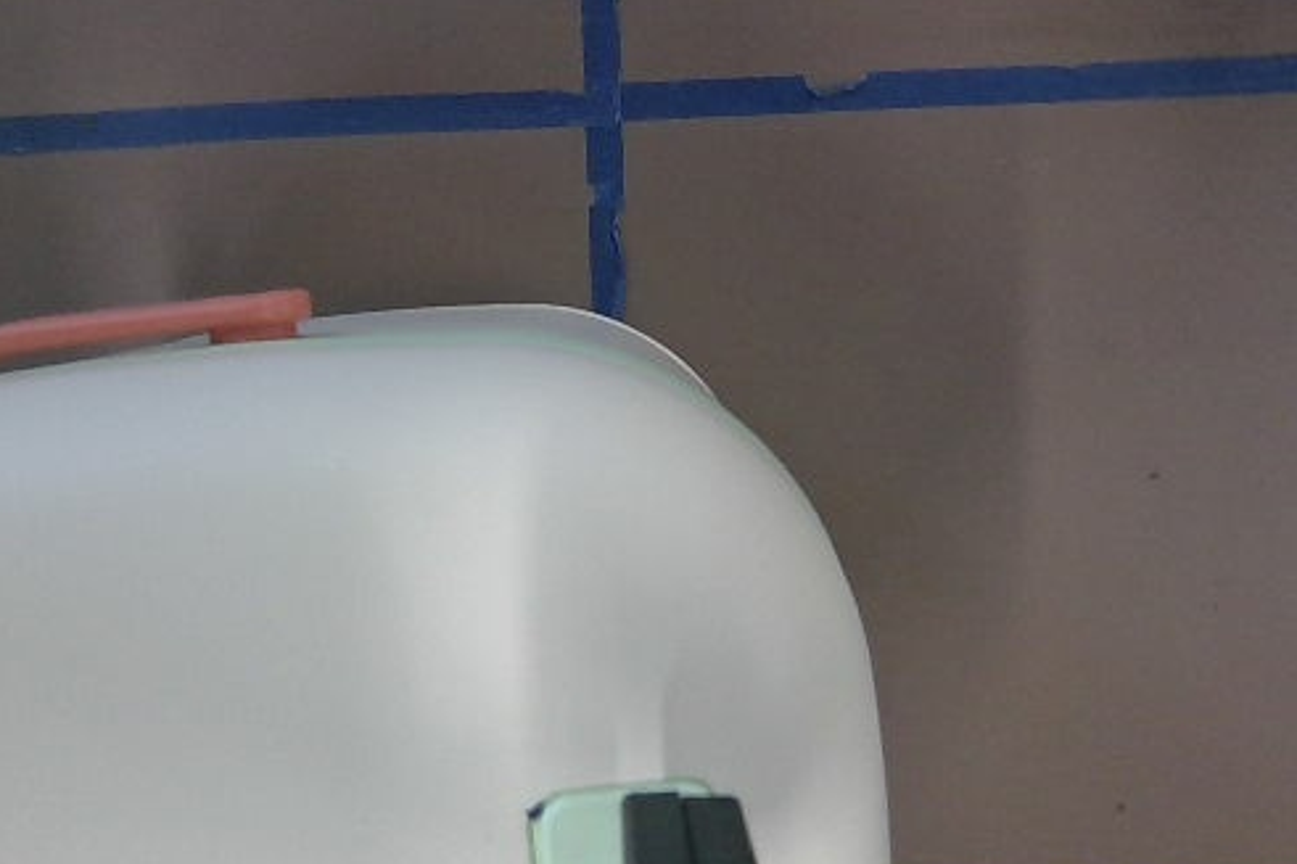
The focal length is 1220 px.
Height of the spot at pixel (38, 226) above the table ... 0.00 m
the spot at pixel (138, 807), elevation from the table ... 0.17 m
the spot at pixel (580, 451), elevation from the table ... 0.17 m
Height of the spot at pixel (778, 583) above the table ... 0.17 m
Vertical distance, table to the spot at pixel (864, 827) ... 0.17 m
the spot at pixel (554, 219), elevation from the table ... 0.00 m
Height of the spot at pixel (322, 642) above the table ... 0.17 m
